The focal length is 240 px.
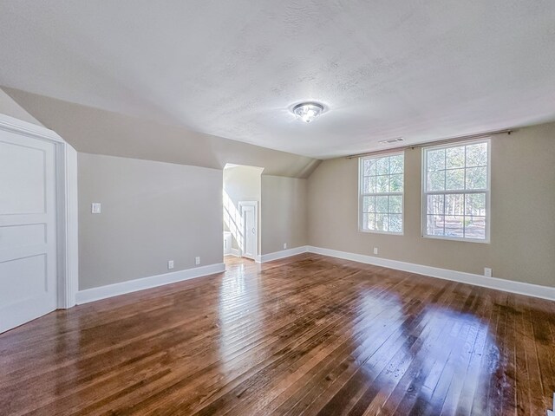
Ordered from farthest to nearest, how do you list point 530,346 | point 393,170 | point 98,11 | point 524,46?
point 393,170
point 530,346
point 524,46
point 98,11

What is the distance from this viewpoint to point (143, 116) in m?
2.94

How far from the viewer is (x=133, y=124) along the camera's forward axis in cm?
307

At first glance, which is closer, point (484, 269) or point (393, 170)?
point (484, 269)

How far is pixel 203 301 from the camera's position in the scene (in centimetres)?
329

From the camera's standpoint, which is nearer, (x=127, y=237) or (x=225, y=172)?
(x=127, y=237)

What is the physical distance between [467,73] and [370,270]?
3.62 metres

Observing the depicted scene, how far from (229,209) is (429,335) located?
16.6ft

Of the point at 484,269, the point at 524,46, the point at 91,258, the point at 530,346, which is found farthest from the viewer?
the point at 484,269

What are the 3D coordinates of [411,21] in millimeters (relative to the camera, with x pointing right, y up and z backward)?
(785, 1095, -1425)

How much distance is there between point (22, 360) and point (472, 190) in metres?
5.89

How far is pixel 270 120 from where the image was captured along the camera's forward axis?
3133 millimetres

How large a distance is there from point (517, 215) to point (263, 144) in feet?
13.3

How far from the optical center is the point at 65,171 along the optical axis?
299 centimetres

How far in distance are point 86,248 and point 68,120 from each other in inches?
63.8

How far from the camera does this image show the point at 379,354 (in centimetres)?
214

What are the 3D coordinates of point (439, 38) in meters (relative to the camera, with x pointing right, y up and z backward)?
(1.05, 1.10, -1.57)

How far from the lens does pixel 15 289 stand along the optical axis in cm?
260

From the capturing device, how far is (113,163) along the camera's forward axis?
3.45 meters

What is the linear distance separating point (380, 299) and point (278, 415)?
2.33 m

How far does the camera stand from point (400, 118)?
10.0 ft

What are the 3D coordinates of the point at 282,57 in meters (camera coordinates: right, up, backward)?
(0.03, 1.10, -1.77)

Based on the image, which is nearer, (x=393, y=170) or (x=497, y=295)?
(x=497, y=295)
